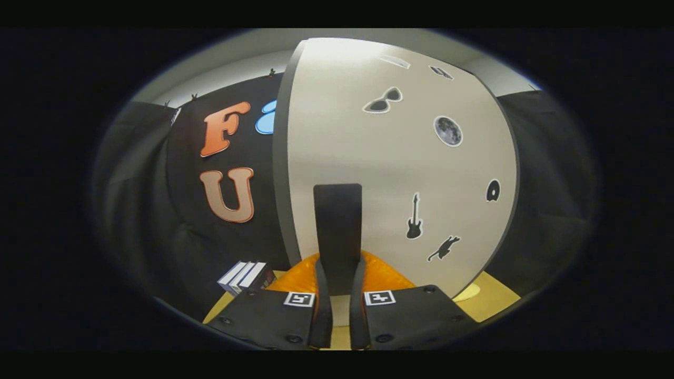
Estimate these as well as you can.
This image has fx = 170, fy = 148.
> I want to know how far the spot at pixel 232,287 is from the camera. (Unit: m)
0.323 meters
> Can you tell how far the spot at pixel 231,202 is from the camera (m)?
0.616 meters
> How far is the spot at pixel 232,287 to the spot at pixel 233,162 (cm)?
53.9 centimeters
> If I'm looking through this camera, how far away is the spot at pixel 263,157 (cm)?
60.6 centimeters
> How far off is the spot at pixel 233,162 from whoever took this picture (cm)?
60.1 centimeters
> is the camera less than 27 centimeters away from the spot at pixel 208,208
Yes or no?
no
